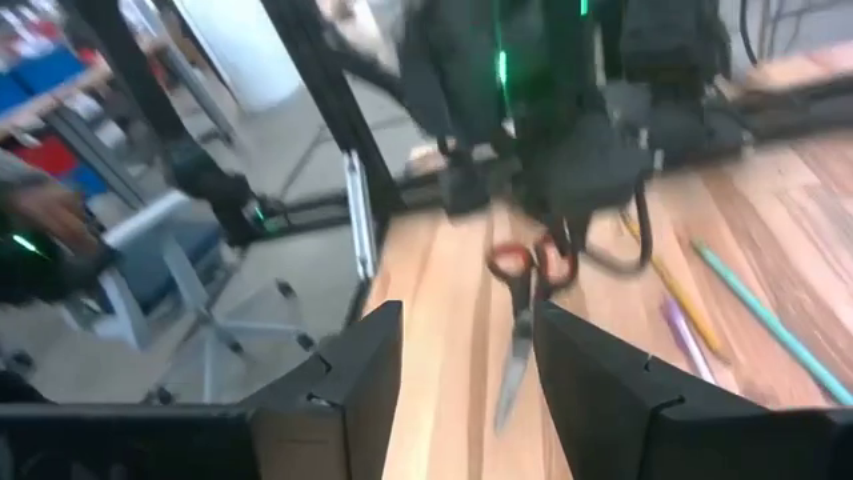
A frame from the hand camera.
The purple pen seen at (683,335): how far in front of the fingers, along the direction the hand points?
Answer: 19.0 cm
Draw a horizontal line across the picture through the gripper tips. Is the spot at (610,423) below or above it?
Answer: Below
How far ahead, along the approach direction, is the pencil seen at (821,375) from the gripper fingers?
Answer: 13.6 cm
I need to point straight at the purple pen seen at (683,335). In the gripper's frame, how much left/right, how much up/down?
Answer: 18.7 cm right, 12.9 cm down
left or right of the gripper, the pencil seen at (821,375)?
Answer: Right
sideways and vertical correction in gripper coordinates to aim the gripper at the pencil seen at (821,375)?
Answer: 24.7 cm right, 12.5 cm down
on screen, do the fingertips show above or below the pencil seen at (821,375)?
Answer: Above
